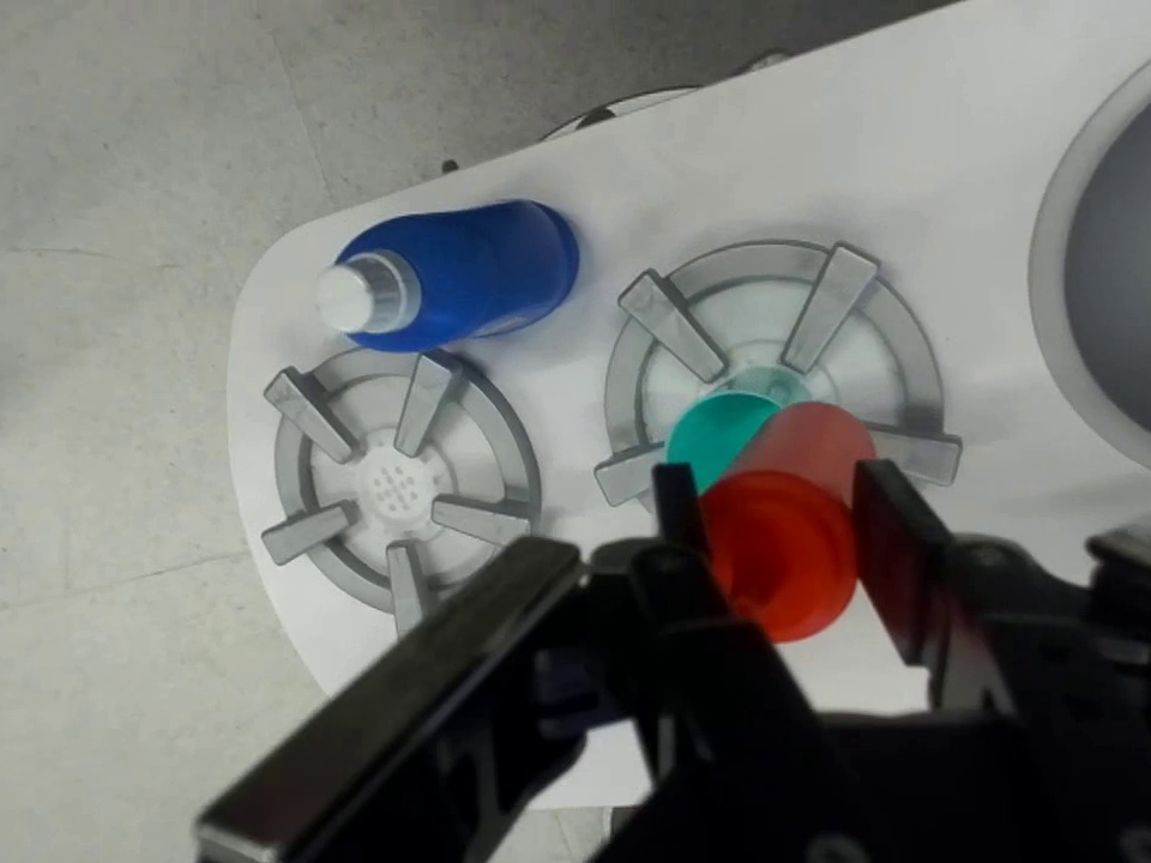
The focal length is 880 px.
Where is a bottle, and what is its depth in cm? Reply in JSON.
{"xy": [445, 277], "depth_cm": 27.8}
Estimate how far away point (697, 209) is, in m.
0.347
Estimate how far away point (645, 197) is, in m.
0.351
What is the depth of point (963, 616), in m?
0.111
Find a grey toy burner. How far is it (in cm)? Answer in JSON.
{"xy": [408, 465], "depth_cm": 39.5}
